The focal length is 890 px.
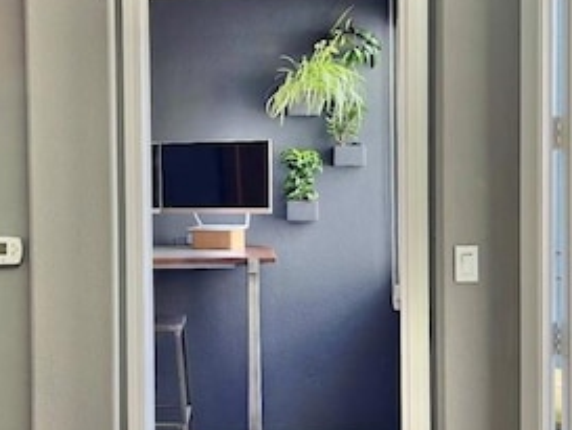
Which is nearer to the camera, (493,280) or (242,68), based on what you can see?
(493,280)

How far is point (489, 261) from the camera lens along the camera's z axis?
9.43ft

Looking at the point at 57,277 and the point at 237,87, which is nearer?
the point at 57,277

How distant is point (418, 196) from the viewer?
2.94m

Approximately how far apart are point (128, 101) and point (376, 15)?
2.21m

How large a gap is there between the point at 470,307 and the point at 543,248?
29 cm

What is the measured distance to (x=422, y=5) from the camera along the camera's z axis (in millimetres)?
2911

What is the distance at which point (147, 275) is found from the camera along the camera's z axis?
297cm

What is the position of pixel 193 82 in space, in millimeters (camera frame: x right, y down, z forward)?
(-494, -702, 4730)

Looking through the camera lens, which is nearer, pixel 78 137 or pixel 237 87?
pixel 78 137

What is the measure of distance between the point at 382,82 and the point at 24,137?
237cm

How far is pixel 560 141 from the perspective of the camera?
2.80m

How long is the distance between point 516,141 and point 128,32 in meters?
1.28

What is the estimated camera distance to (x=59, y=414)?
2.85 m

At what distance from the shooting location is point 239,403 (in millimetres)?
4775

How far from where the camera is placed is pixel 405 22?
116 inches

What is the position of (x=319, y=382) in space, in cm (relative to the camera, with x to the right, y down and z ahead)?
(17, 89, 477)

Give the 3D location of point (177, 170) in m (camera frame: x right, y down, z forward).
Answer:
(-0.53, -0.21, 4.31)

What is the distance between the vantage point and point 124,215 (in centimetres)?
292

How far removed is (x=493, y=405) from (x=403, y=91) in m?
1.05

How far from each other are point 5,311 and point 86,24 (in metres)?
0.99
